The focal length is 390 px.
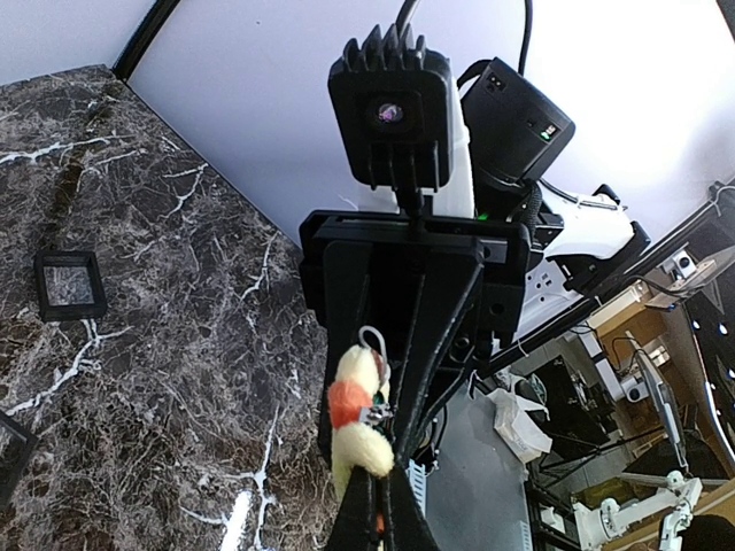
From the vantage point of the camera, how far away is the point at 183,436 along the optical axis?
333mm

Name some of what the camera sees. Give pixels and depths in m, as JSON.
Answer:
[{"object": "brooch", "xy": [365, 418], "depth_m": 0.094}]

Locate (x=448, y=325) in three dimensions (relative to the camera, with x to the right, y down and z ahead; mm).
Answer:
(28, 17, 128)

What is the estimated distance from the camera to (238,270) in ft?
1.776

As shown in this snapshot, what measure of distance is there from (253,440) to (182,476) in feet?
0.327

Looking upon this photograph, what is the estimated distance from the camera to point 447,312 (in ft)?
0.427

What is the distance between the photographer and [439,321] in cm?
12.9

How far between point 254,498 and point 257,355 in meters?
0.183

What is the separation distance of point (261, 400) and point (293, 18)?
1.909 feet

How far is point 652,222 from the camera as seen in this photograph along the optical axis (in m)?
0.652

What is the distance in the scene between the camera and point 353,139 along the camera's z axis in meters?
0.129

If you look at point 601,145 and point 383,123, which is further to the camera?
point 601,145

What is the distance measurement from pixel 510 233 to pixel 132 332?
36.7 cm

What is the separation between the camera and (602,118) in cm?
57.5

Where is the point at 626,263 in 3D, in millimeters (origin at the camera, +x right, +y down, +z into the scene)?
(315, -11, 399)

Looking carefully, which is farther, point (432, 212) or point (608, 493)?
point (608, 493)

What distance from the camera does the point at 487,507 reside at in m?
0.627

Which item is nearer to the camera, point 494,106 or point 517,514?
point 494,106
